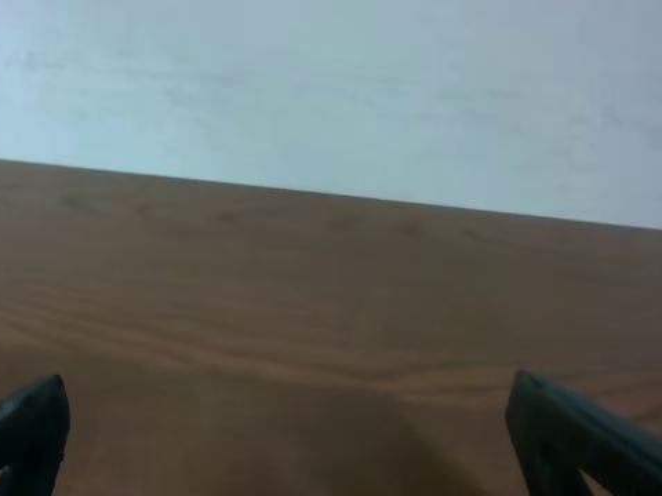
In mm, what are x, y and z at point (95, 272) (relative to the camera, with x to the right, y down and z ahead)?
(-221, 23, 400)

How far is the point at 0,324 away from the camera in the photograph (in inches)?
12.84

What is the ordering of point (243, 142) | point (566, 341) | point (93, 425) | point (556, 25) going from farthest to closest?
point (243, 142)
point (556, 25)
point (566, 341)
point (93, 425)

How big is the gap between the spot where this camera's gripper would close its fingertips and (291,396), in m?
0.22

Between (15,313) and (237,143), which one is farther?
(237,143)

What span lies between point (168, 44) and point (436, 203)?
1.279 feet

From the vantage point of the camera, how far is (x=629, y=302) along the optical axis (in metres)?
0.46

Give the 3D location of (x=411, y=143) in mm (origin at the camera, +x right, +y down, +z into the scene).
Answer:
(98, -128, 564)

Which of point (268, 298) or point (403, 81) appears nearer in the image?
point (268, 298)

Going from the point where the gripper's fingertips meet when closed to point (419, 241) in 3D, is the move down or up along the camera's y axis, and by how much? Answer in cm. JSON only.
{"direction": "up", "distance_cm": 4.1}

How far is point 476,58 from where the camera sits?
51.3cm

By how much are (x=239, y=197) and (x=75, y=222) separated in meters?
0.20

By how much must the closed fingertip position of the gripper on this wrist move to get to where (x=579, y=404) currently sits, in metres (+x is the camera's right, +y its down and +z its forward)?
(0.053, -0.008, -0.013)

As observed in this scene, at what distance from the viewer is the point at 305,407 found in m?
0.30

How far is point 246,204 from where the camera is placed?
55.6 cm

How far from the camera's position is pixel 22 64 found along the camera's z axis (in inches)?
21.30

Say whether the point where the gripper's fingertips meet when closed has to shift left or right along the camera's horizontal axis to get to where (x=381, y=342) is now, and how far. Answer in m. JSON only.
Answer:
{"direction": "right", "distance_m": 0.050}

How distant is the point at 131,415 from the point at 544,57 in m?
0.53

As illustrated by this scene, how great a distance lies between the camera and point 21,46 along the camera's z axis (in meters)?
0.53

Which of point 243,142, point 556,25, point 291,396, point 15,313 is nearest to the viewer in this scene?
point 291,396

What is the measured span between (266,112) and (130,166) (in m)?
0.21

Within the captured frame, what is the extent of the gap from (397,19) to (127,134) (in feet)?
1.21

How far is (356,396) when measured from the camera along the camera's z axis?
1.036ft

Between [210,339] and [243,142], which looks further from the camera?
[243,142]

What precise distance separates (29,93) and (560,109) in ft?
2.19

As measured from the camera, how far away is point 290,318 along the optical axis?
14.85 inches

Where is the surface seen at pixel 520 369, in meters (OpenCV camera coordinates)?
(0.145, 0.094, 0.360)
